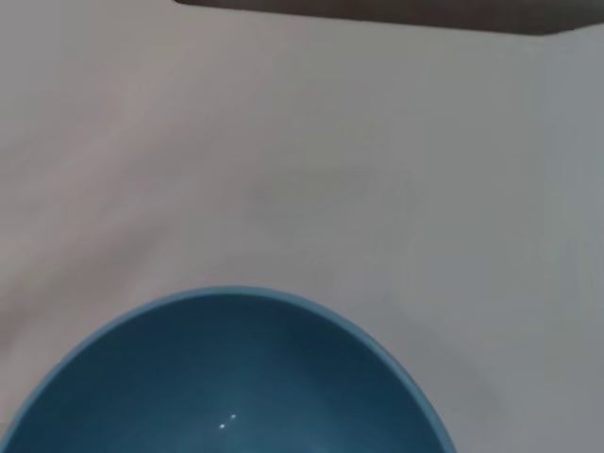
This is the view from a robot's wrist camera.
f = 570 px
Report the depth value at the point at [293, 199].
0.360 m
Is the point at [32, 109] nearer the camera than the point at [478, 131], or is it the reverse?
The point at [478, 131]
Could you figure out which of the point at [544, 243] and the point at [295, 162] is farther away?
The point at [295, 162]
Identify whichever of the point at [28, 287] and the point at [162, 121] lies farther from the camera.
The point at [162, 121]
